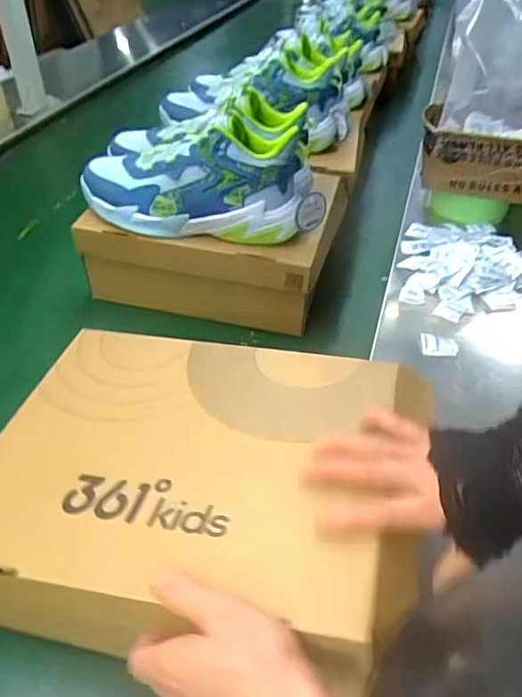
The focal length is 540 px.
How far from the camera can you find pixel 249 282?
2.254 ft

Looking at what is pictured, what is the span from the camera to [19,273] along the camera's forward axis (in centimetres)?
92.0

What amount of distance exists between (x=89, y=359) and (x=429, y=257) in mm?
555

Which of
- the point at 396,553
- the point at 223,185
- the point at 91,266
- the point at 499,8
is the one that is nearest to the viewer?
the point at 396,553

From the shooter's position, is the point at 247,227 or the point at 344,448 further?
the point at 247,227

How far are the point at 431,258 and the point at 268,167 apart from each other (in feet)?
1.11

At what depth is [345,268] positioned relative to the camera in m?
0.85

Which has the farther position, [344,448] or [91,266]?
[91,266]

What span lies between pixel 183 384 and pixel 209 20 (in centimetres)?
226.7

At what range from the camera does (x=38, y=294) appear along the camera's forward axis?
86.6cm

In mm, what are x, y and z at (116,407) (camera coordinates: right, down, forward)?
(-123, 50, 458)

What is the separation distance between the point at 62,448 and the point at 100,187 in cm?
39.9

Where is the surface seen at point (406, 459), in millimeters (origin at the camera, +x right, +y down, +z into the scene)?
(96, 73, 354)

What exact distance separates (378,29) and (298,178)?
2.836 feet

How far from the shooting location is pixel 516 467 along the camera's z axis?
1.055ft

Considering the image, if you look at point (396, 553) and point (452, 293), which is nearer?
point (396, 553)

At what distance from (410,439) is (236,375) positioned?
0.17m

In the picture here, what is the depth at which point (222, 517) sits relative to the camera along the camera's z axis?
357 millimetres

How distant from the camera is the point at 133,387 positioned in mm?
477

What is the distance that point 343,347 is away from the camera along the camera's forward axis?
78.0 centimetres

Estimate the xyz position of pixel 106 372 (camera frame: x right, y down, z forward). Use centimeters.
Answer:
(-14.3, 2.2, 49.9)

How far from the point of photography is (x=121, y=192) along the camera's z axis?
68.6cm

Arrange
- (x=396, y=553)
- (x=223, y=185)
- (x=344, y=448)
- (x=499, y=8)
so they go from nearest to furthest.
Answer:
(x=396, y=553), (x=344, y=448), (x=223, y=185), (x=499, y=8)
